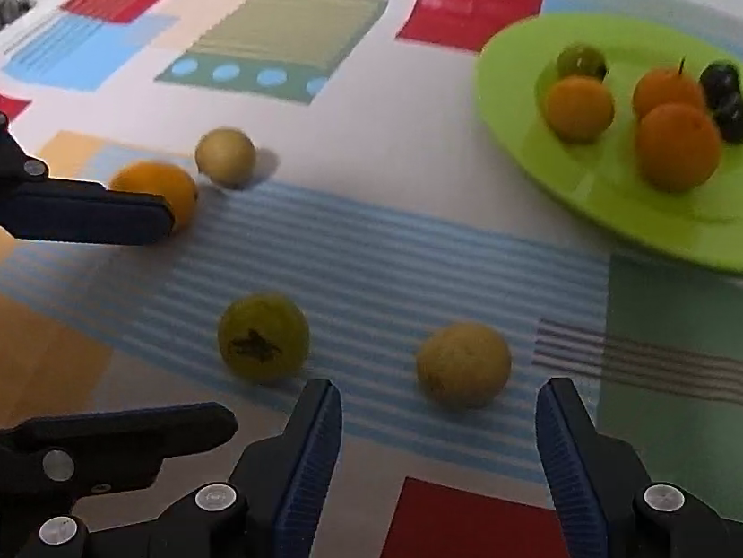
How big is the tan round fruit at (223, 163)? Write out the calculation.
Actual span ≈ 2.4 cm
Endpoints: (218, 185), (233, 128)
Span in the image = √((233 - 218)² + (185 - 128)²) = 59 px
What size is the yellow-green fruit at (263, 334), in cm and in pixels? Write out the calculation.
Actual span ≈ 2.6 cm
Endpoints: (255, 294), (272, 379)
Span in the image = √((272 - 255)² + (379 - 294)²) = 87 px
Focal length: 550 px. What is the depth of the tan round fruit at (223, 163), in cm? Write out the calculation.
Depth = focal length · actual span / span in the image = 550 · 2.4 / 59 = 22.4 cm
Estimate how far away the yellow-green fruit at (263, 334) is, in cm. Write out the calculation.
Depth = focal length · actual span / span in the image = 550 · 2.6 / 87 = 16.4 cm
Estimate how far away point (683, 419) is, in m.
0.170
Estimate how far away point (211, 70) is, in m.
0.291
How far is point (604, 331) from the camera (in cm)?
19.3
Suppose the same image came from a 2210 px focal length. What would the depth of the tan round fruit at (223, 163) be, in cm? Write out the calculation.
Depth = focal length · actual span / span in the image = 2210 · 2.4 / 59 = 89.9 cm
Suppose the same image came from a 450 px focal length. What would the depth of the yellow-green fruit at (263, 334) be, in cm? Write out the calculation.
Depth = focal length · actual span / span in the image = 450 · 2.6 / 87 = 13.4 cm
